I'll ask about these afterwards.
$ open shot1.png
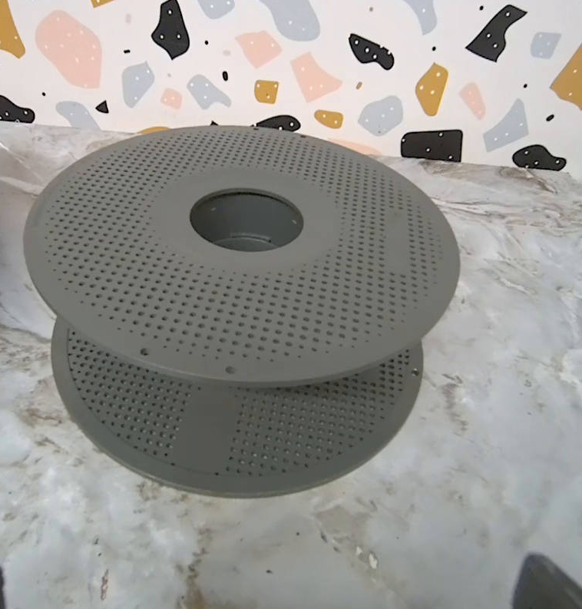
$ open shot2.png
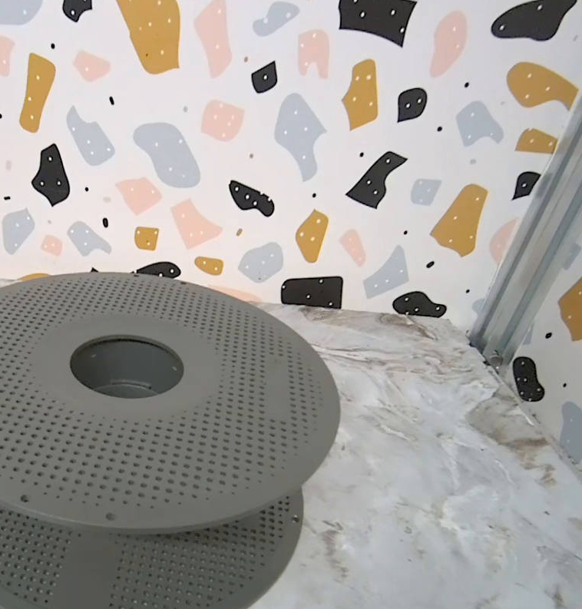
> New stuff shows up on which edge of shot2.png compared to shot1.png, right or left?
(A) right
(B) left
A
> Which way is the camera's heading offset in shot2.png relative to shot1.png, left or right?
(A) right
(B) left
A
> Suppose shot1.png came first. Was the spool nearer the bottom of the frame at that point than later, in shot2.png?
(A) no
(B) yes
A
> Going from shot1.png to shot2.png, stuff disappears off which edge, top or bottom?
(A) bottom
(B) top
A
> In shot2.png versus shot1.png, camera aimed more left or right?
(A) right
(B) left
A
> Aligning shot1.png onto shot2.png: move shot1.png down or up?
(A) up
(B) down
B
